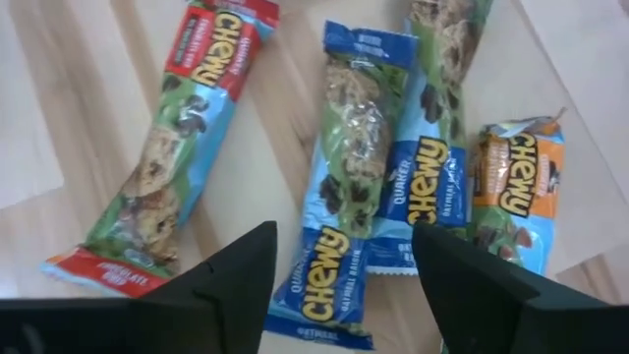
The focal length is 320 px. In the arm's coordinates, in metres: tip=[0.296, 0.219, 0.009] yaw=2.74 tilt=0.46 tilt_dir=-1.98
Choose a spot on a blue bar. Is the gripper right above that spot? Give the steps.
Blue bar: at (350, 177)
Where the gripper would land: (344, 232)
Offset right in the picture ≈ 0.002 m
Offset up in the picture ≈ 0.020 m
Picture right, in the arm's axes = (cos(yaw), sin(yaw)) = (cos(2.74), sin(2.74)) = (-0.920, 0.391)
Picture up, in the arm's axes = (-sin(yaw), cos(yaw)) = (-0.391, -0.920)
Move = offset right · picture right + offset up · picture up = 0.002 · (-0.920, 0.391) + 0.020 · (-0.391, -0.920) = (-0.010, -0.018) m
Target = tip + move = (0.296, 0.219) + (-0.010, -0.018) = (0.286, 0.201) m
Length of the move = √((-0.010)² + (-0.018)²) = 0.021 m
Lined up (within 0.02 m)? 0.021 ≥ 0.02, so no
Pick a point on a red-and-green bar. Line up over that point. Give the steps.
Red-and-green bar: at (168, 168)
Where the gripper would land: (344, 232)
Offset right in the picture ≈ -0.064 m
Offset up in the picture ≈ 0.023 m
Picture right, in the arm's axes = (cos(yaw), sin(yaw)) = (cos(2.74), sin(2.74)) = (-0.920, 0.391)
Picture up, in the arm's axes = (-sin(yaw), cos(yaw)) = (-0.391, -0.920)
Move = offset right · picture right + offset up · picture up = -0.064 · (-0.920, 0.391) + 0.023 · (-0.391, -0.920) = (0.050, -0.046) m
Target = tip + move = (0.296, 0.219) + (0.050, -0.046) = (0.346, 0.173) m
Length of the move = √(0.050² + (-0.046)²) = 0.068 m
Lined up before moving (within 0.02 m)? 0.068 ≥ 0.02, so no
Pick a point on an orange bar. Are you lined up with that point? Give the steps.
Orange bar: at (516, 187)
Where the gripper would land: (344, 232)
Offset right in the picture ≈ 0.068 m
Offset up in the picture ≈ 0.017 m
Picture right, in the arm's axes = (cos(yaw), sin(yaw)) = (cos(2.74), sin(2.74)) = (-0.920, 0.391)
Picture up, in the arm's axes = (-sin(yaw), cos(yaw)) = (-0.391, -0.920)
Move = offset right · picture right + offset up · picture up = 0.068 · (-0.920, 0.391) + 0.017 · (-0.391, -0.920) = (-0.069, 0.011) m
Target = tip + move = (0.296, 0.219) + (-0.069, 0.011) = (0.227, 0.230) m
Length of the move = √((-0.069)² + 0.011²) = 0.070 m
Lined up (within 0.02 m)? 0.070 ≥ 0.02, so no
